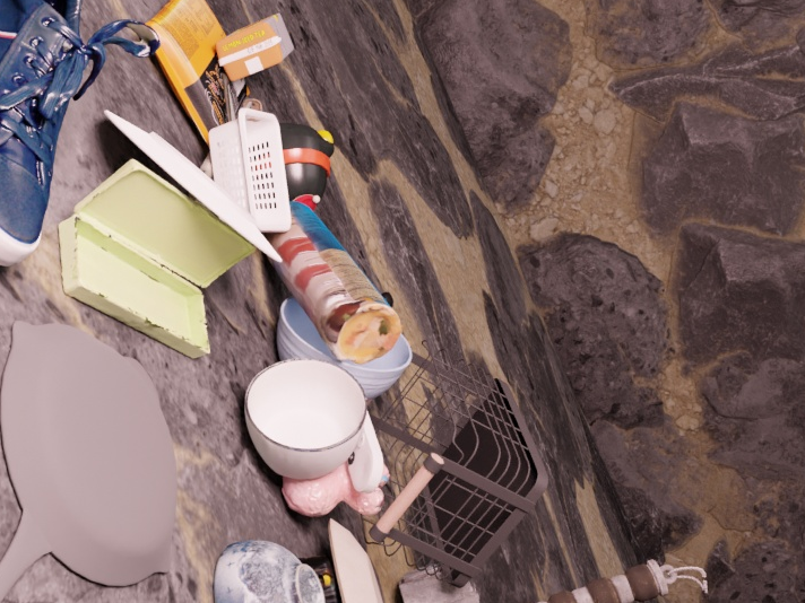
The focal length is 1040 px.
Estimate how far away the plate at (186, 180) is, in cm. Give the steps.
Edge pixels: (105, 110), (281, 259)
Physical size ≈ 21.1 cm
Apparent size = √((281 - 105)² + (259 - 110)²) = 231 px
Depth = focal length × physical size / apparent size = 1040 × 21.1 / 231 = 95.0 cm
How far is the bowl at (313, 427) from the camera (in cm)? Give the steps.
Edge pixels: (244, 414), (366, 414)
Physical size ≈ 11.6 cm
Apparent size = 366 - 244 = 122 px
Depth = focal length × physical size / apparent size = 1040 × 11.6 / 122 = 98.9 cm
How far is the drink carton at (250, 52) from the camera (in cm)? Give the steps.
Edge pixels: (219, 63), (289, 33)
Physical size ≈ 9.1 cm
Apparent size = √((289 - 219)² + (63 - 33)²) = 76 px
Depth = focal length × physical size / apparent size = 1040 × 9.1 / 76 = 124.5 cm
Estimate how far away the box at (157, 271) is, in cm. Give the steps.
Edge pixels: (132, 159), (201, 357)
Physical size ≈ 17.7 cm
Apparent size = √((201 - 132)² + (357 - 159)²) = 210 px
Depth = focal length × physical size / apparent size = 1040 × 17.7 / 210 = 87.7 cm
